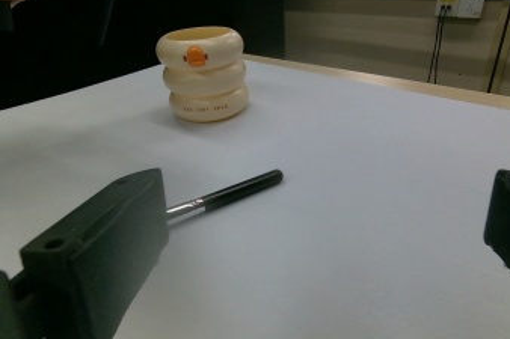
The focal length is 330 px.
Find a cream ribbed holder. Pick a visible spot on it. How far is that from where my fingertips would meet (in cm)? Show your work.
Where the fingertips would meet: pixel (321, 176), depth ≈ 11.2 cm
Cream ribbed holder: pixel (198, 51), depth ≈ 35.4 cm
Forward = object depth − fingertip depth = 35.4 − 11.2 = 24.2 cm
Right of the fingertips ≈ -11.4 cm
Down from the fingertips ≈ -12.1 cm
Total distance = √(forward² + right² + down²) = √(24.2² + (-11.4)² + (-12.1)²) = 29.4 cm
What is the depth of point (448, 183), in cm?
27.7
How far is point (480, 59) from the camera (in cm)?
134.1
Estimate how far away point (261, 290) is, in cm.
20.0
